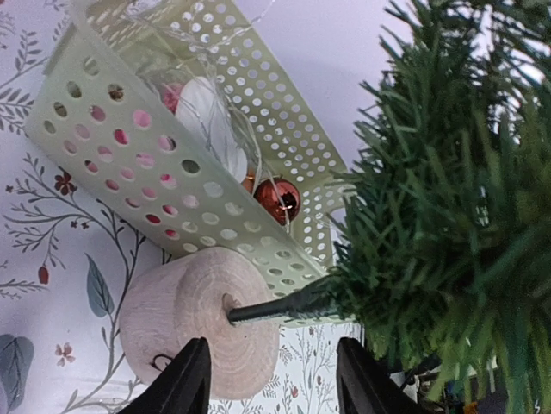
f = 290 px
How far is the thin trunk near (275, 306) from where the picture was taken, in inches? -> Approx. 4.9in
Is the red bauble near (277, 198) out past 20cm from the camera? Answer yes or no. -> Yes
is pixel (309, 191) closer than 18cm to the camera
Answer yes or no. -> No
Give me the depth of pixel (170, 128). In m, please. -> Approx. 0.108m
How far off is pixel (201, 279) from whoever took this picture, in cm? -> Approx. 13.2cm
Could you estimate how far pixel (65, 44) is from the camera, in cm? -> Approx. 7.9cm
